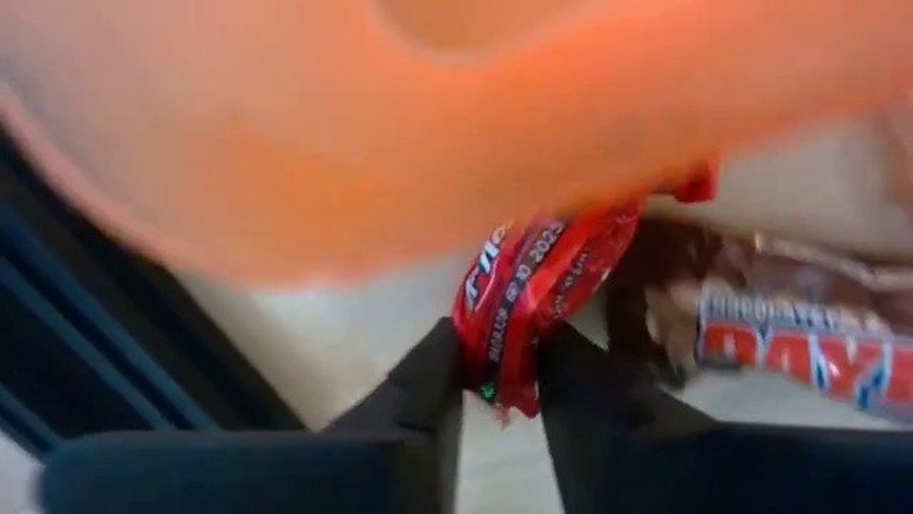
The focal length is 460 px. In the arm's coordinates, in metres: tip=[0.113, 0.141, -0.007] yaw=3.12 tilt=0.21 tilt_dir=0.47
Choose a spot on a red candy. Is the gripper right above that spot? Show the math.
Red candy: pixel (531, 291)
Spot straight below the gripper: (502, 341)
Error right in the image ≈ 0.006 m
Error up in the image ≈ 0.025 m
Image right, in the arm's axes = (cos(yaw), sin(yaw)) = (cos(3.12), sin(3.12)) = (-1.000, 0.022)
Image up, in the arm's axes = (-sin(yaw), cos(yaw)) = (-0.022, -1.000)
Move = error right * image right + error up * image up = 0.006 * (-1.000, 0.022) + 0.025 * (-0.022, -1.000) = (-0.007, -0.025) m
Target = tip + move = (0.113, 0.141) + (-0.007, -0.025) = (0.106, 0.116) m
Length of the move = sqrt((-0.007)^2 + (-0.025)^2) = 0.026 m
Lined up (within 0.02 m)? 0.026 >= 0.02, so no
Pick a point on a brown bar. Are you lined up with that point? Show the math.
Brown bar: pixel (792, 343)
Spot straight below the gripper: (502, 341)
Error right in the image ≈ 0.053 m
Error up in the image ≈ 0.017 m
Image right, in the arm's axes = (cos(yaw), sin(yaw)) = (cos(3.12), sin(3.12)) = (-1.000, 0.022)
Image up, in the arm's axes = (-sin(yaw), cos(yaw)) = (-0.022, -1.000)
Move = error right * image right + error up * image up = 0.053 * (-1.000, 0.022) + 0.017 * (-0.022, -1.000) = (-0.053, -0.016) m
Target = tip + move = (0.113, 0.141) + (-0.053, -0.016) = (0.060, 0.125) m
Length of the move = sqrt((-0.053)^2 + (-0.016)^2) = 0.055 m
Lined up (within 0.02 m)? 0.055 >= 0.02, so no
